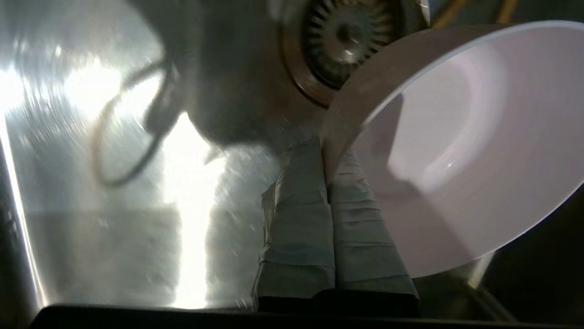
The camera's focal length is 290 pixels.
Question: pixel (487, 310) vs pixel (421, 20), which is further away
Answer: pixel (487, 310)

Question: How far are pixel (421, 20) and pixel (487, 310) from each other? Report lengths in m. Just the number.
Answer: 0.340

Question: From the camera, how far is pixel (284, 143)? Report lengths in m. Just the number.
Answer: 0.285

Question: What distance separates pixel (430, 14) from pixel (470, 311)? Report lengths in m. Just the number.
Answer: 0.344

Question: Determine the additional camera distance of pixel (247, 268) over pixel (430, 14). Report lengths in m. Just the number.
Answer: 0.063

